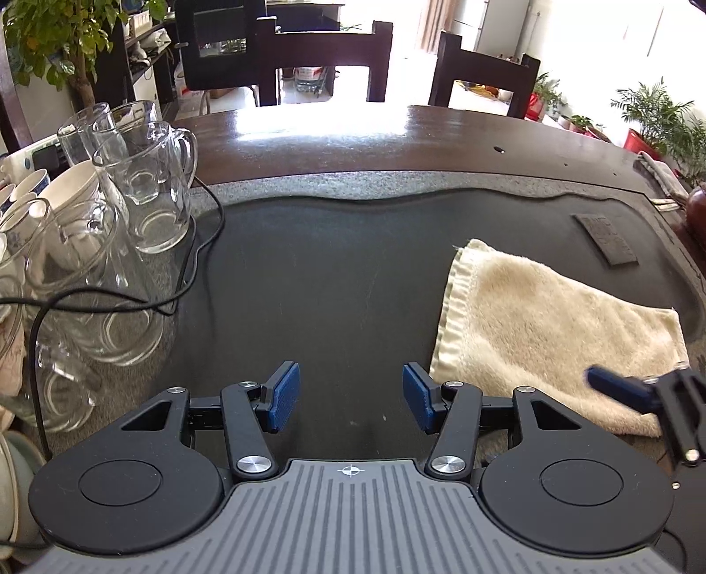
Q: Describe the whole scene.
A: A robot gripper with blue-tipped fingers faces a dark, flat surface set into a wooden table. A beige cloth lies on the right, and clear glass mugs and a black cable are on the left. Wooden chairs and green potted plants are in the background.
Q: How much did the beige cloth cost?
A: The photo can't show what the cloth cost.
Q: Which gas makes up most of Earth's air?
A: Nitrogen
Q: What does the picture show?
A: It shows a gripper over a table with a beige cloth, clear glassware and chairs behind.
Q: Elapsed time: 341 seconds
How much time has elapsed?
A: 341 seconds
Q: What's the camera's distance to the dark stone tray near 331,274? No need to be exact.
A: About 27 cm.
